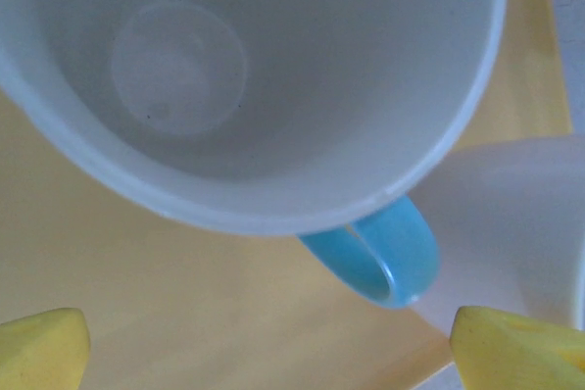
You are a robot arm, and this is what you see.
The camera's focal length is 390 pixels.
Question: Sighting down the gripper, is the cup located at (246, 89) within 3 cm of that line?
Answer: no

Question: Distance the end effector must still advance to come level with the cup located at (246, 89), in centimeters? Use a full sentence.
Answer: The gripper's remaining advance to be level with the cup located at (246, 89) is 8.1 cm.

